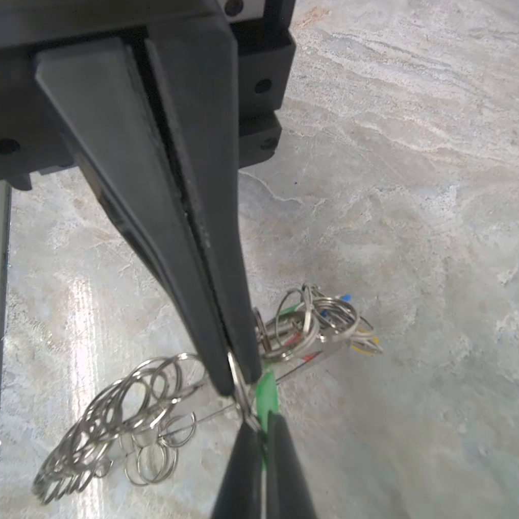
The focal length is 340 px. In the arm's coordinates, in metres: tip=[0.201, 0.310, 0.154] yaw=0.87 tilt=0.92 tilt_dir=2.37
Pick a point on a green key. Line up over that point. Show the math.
Green key: at (266, 392)
Where the gripper would land: (238, 424)
Error right in the picture ≈ 0.002 m
Error up in the picture ≈ 0.011 m
Picture right, in the arm's axes = (cos(yaw), sin(yaw)) = (cos(0.87), sin(0.87)) = (0.645, 0.764)
Picture up, in the arm's axes = (-sin(yaw), cos(yaw)) = (-0.764, 0.645)
Move = error right × picture right + error up × picture up = 0.002 × (0.645, 0.764) + 0.011 × (-0.764, 0.645) = (-0.007, 0.009) m
New position = tip + move = (0.201, 0.310) + (-0.007, 0.009) = (0.194, 0.319) m
Length of the move = √((-0.007)² + 0.009²) = 0.011 m
Lined up before moving (within 0.02 m)? 0.011 < 0.02, so yes
